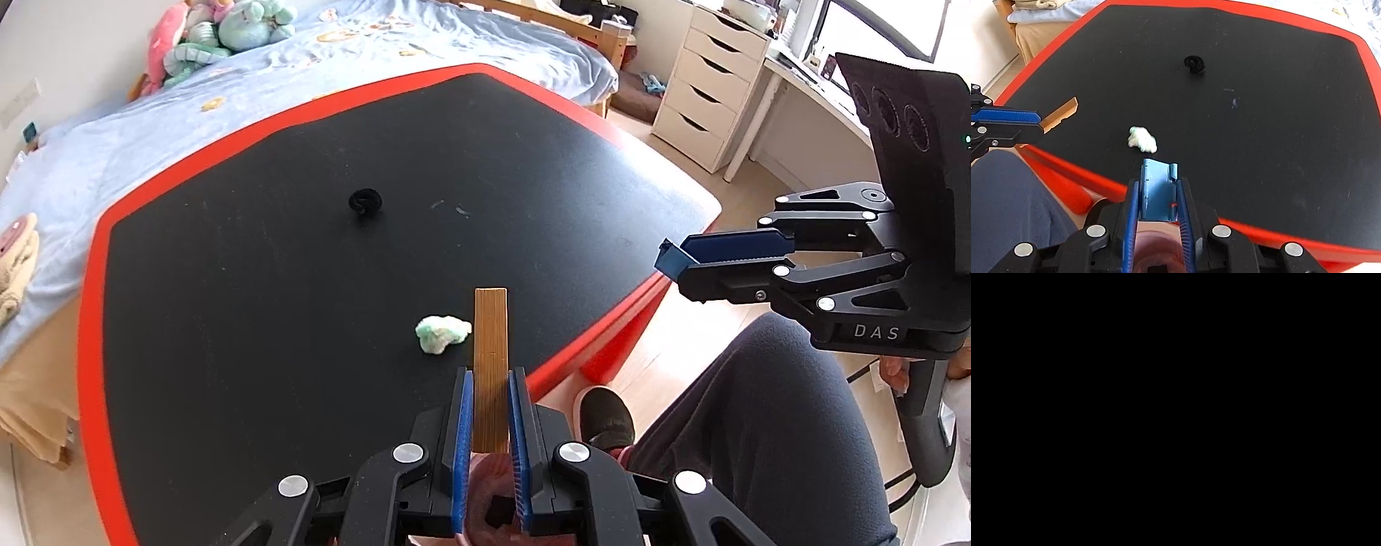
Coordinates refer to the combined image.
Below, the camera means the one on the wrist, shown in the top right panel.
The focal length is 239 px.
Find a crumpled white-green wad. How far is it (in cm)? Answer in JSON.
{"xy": [1142, 139], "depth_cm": 26.9}
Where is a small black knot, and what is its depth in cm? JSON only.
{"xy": [1194, 63], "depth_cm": 34.3}
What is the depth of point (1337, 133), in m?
0.249
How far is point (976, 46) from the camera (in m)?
1.126
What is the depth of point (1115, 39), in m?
0.455
